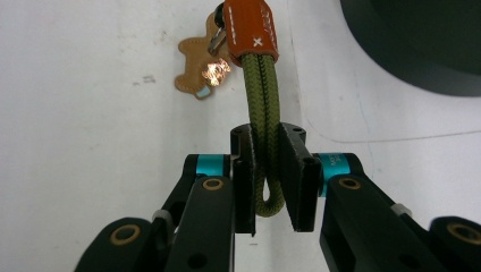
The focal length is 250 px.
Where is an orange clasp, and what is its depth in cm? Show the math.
Pixel: (247, 14)
Opposite edges: (227, 34), (274, 26)
Size in the image = √((274 − 227)² + (34 − 26)²) = 48 px
Physical size ≈ 2.0 cm
Distance from the camera = focal length × physical size ÷ size in the image = 250 × 2.0 ÷ 48 = 10.4 cm
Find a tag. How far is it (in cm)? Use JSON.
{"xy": [208, 68], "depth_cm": 16.5}
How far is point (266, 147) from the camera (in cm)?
9.8
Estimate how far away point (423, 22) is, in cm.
15.6
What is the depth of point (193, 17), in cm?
17.3
